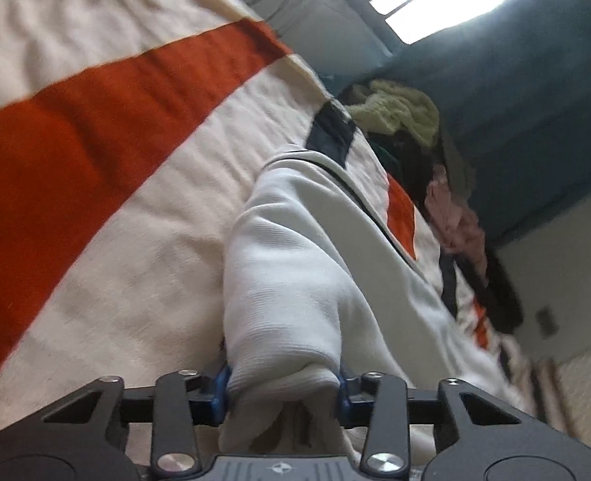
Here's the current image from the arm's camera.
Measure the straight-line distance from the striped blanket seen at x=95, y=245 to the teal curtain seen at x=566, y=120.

223.0 cm.

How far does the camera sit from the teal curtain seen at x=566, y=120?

151.3 cm.

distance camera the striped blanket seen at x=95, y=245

15.6 cm.

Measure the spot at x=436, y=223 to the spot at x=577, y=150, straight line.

122.6 cm.

